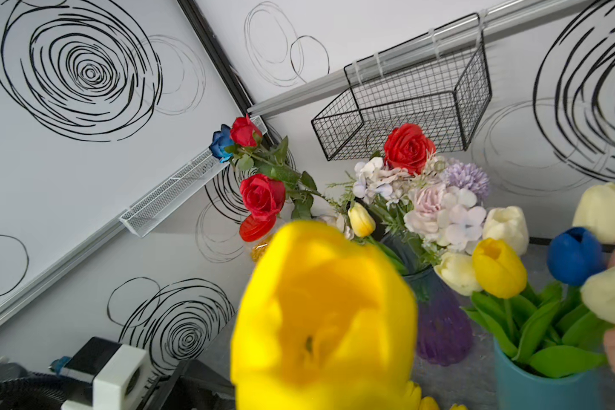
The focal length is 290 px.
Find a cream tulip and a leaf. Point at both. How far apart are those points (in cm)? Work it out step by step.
Cream tulip: at (602, 211), depth ≈ 21.4 cm
Leaf: at (534, 328), depth ≈ 24.2 cm
Offset in the image plane ≈ 9.8 cm
Depth offset = 24.2 − 21.4 = 2.8 cm
Distance = √(offset in the image plane² + depth offset²) = √(9.8² + 2.8²) = 10.2 cm
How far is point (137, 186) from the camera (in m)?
0.738
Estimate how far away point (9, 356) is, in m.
0.588
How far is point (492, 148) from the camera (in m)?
0.570
